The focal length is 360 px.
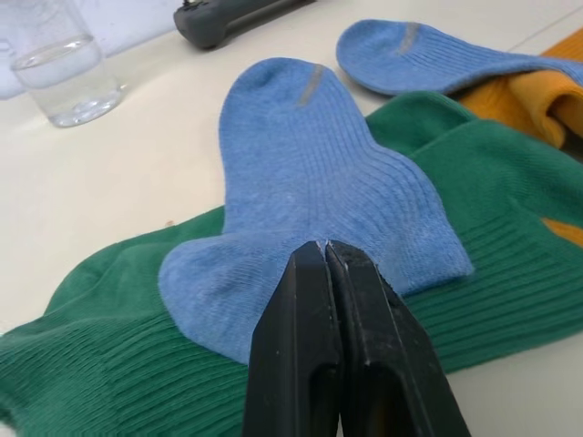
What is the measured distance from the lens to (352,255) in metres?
0.083

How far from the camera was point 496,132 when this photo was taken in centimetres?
13.3

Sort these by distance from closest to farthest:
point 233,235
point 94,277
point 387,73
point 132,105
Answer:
point 233,235 → point 94,277 → point 387,73 → point 132,105

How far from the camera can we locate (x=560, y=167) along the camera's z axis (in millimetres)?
119

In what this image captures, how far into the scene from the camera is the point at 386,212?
120 mm

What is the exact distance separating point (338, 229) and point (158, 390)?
0.232 feet

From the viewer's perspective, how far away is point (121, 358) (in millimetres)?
93

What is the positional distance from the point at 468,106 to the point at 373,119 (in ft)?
0.136

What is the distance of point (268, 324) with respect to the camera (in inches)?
2.63

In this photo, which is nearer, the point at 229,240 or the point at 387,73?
the point at 229,240

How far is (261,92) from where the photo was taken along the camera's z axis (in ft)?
0.751

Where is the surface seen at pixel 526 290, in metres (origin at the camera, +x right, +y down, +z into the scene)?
(0.068, 0.022, 0.104)

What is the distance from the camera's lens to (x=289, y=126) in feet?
0.658

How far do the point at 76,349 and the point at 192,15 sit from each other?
0.365 m

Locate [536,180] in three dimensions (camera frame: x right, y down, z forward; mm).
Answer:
(84, -12, 122)

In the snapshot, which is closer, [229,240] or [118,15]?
[229,240]

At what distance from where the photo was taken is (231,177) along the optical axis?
0.600 ft

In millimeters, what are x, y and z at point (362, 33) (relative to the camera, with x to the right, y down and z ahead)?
(50, -130, 256)

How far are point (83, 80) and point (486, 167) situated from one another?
30.6cm

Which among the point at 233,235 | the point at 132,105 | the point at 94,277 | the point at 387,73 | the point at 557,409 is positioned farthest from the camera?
the point at 132,105

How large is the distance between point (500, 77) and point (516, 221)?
68mm

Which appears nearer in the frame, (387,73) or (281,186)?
(281,186)
